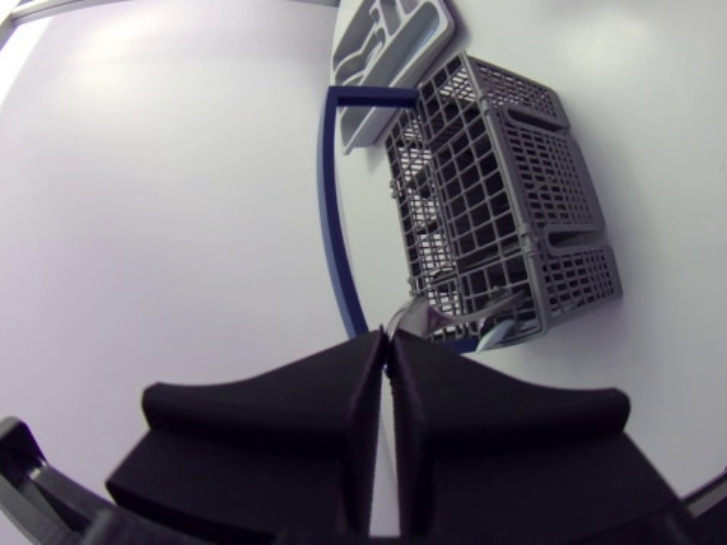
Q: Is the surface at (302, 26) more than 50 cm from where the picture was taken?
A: yes
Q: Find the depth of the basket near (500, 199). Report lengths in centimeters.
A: 21.1 cm
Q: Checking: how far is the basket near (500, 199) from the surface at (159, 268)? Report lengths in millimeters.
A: 709 mm
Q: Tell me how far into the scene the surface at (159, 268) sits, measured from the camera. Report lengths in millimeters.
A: 665 mm
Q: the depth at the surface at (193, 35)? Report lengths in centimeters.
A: 85.2 cm
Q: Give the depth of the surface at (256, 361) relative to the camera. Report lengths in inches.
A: 27.2 in
